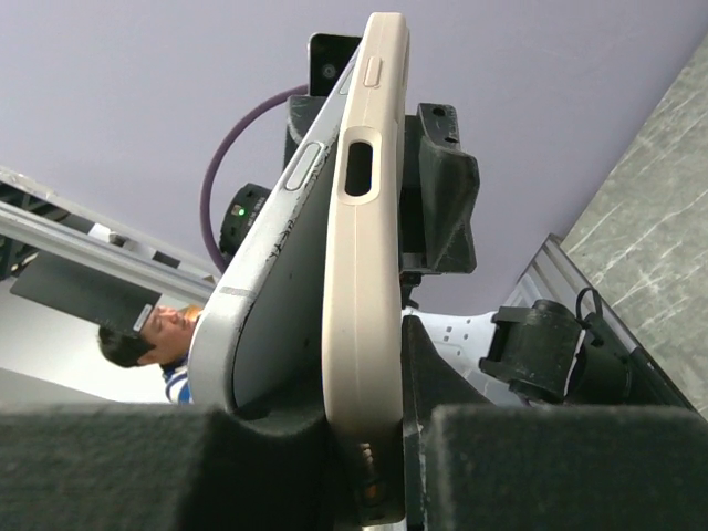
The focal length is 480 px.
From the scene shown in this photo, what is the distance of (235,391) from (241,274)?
0.92 inches

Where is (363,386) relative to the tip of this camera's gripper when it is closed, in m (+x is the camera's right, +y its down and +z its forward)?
(-0.009, 0.001, -0.074)

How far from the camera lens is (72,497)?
0.032m

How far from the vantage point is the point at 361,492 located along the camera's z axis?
0.085 m

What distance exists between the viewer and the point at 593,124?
62.1cm

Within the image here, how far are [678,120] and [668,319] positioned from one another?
0.851 feet

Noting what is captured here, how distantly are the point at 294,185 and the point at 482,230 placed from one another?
635mm

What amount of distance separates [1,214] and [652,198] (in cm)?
83.1

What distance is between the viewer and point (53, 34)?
2.169 feet

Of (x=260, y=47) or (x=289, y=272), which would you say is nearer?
(x=289, y=272)

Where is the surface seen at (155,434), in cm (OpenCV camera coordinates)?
(-1.4, 1.2, 3.5)

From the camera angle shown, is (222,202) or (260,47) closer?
(260,47)

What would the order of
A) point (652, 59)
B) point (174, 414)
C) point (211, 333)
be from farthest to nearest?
point (652, 59), point (211, 333), point (174, 414)

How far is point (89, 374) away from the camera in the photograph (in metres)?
3.073

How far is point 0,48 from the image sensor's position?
68.0 cm

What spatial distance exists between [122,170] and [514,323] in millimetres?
602

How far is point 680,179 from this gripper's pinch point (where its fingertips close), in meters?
0.501

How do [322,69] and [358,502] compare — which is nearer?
[358,502]

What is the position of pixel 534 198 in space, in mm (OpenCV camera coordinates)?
(265, -98, 677)

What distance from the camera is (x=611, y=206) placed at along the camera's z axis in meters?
0.592

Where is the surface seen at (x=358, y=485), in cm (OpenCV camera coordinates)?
(0.1, 3.8, 8.4)

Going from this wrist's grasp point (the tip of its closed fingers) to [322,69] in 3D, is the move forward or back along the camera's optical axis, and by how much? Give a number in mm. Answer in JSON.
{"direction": "forward", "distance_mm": 137}

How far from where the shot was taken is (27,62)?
26.90 inches

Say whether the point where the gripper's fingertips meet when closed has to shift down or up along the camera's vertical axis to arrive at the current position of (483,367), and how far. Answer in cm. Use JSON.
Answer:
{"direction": "down", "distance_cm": 7.9}

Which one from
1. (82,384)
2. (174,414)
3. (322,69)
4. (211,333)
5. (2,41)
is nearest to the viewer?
(174,414)

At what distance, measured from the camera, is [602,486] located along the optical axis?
29mm

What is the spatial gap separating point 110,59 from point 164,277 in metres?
0.298
